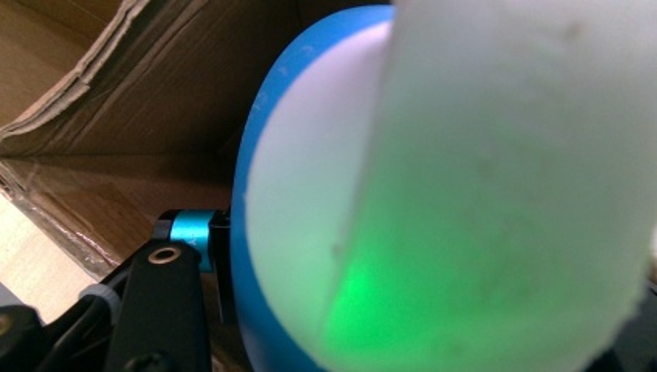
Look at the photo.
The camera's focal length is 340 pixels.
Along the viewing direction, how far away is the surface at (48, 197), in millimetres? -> 83 mm.
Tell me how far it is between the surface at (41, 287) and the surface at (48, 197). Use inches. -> 10.9 in.
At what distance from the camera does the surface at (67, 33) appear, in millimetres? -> 181 mm.
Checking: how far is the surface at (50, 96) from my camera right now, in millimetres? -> 77 mm.
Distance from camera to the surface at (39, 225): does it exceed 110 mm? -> Nope.
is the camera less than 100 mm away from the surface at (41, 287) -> Nope.
